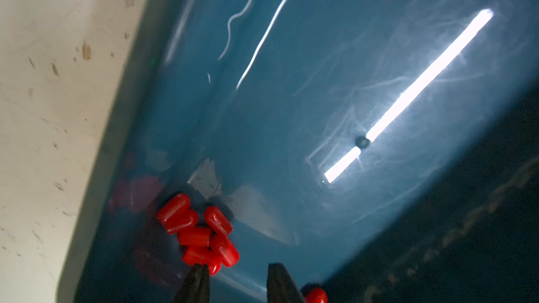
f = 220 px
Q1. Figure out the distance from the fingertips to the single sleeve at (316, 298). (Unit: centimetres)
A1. 7.3 cm

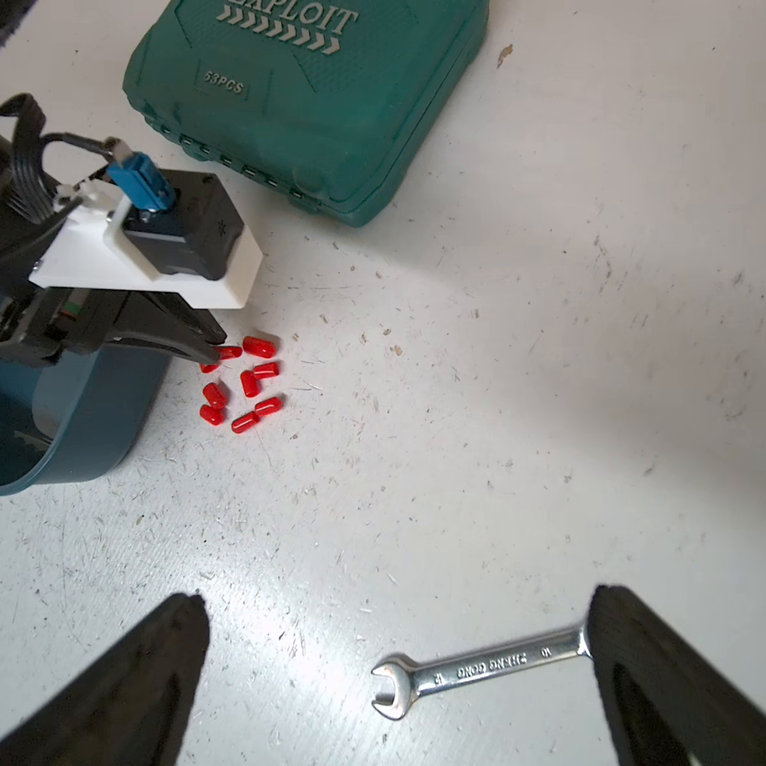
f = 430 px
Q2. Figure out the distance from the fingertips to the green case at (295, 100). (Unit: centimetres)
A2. 30.1 cm

